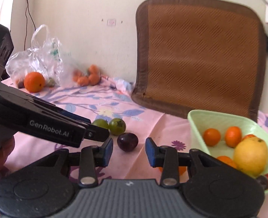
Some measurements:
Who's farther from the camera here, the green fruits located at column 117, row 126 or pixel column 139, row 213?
the green fruits located at column 117, row 126
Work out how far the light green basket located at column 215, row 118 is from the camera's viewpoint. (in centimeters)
about 22.2 centimeters
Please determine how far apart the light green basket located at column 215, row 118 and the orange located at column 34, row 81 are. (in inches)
about 18.1 inches
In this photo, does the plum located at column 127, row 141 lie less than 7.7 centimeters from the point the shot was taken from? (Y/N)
N
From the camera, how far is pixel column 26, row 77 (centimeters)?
about 32.0 centimeters
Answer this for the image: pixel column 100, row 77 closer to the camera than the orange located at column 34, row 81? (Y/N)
N
